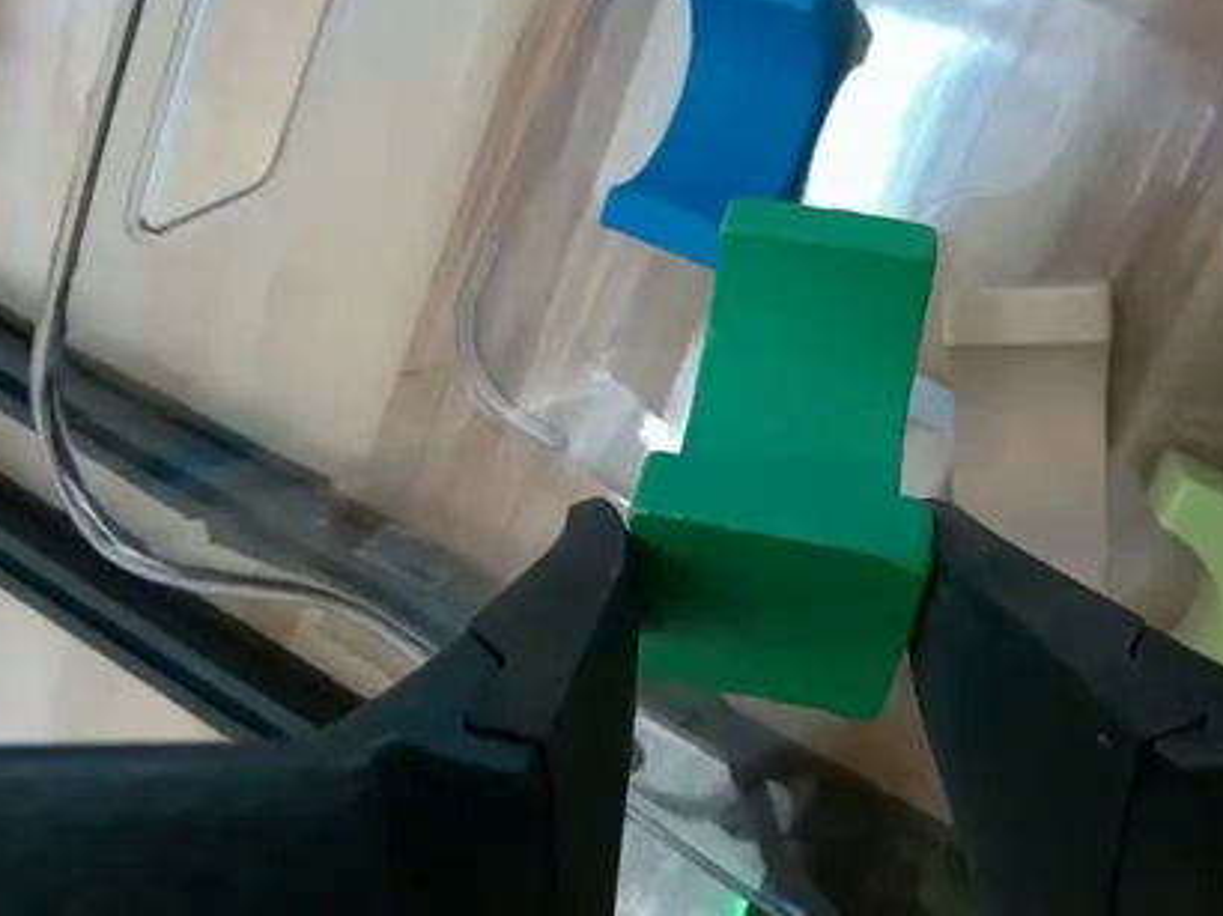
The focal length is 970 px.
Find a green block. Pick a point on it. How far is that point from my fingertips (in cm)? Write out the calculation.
Where the fingertips would meet: pixel (767, 557), depth ≈ 11.0 cm
Green block: pixel (783, 538), depth ≈ 9.2 cm
Ahead = object depth - fingertip depth = 9.2 - 11.0 = -1.8 cm
Right of the fingertips ≈ 0.0 cm
Down from the fingertips ≈ -0.5 cm
Total distance = √(ahead² + right² + down²) = √((-1.8)² + 0.0² + (-0.5)²) = 1.9 cm
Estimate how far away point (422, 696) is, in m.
0.06
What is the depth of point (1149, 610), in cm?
20.6
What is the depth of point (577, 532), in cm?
9.7
